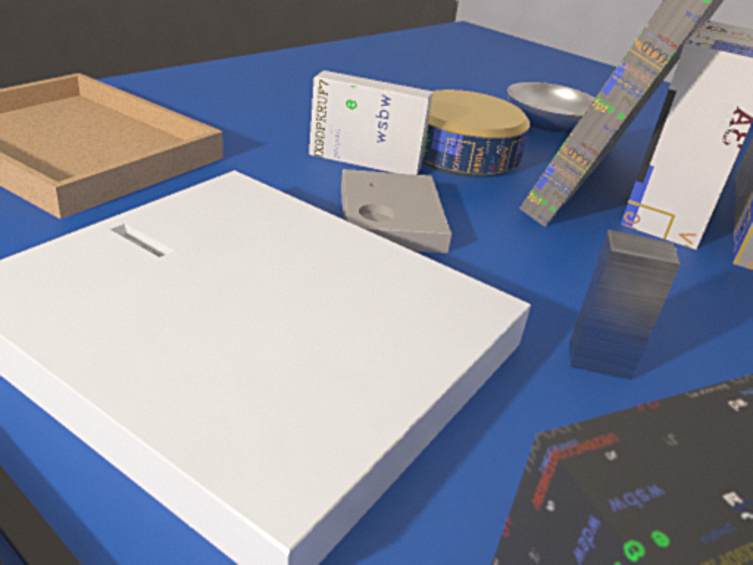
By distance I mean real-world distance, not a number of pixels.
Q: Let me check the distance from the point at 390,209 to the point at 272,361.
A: 0.159 m.
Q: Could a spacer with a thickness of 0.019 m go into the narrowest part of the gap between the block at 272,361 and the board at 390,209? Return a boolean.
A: False
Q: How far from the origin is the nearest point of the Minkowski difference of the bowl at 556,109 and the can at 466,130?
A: 0.043 m.
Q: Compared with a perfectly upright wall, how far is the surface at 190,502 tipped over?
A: 0°.
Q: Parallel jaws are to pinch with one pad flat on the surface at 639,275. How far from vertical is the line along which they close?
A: 90°.
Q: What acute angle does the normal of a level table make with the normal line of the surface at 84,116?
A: 0°.
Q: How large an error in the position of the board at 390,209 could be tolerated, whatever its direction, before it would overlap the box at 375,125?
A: 0.022 m.
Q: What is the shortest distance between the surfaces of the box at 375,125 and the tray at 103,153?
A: 0.058 m.
